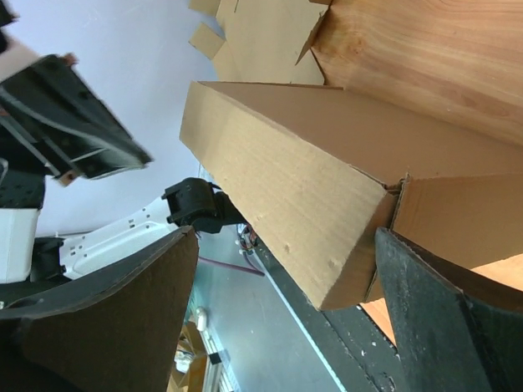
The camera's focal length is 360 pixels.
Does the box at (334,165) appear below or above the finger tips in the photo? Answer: In the photo, the box at (334,165) is above the finger tips.
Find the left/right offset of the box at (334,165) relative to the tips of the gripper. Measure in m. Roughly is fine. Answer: From here, 0.03 m right.
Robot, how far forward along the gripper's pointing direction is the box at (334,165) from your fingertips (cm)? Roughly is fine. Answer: About 3 cm.
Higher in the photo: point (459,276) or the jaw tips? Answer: The jaw tips are higher in the photo.
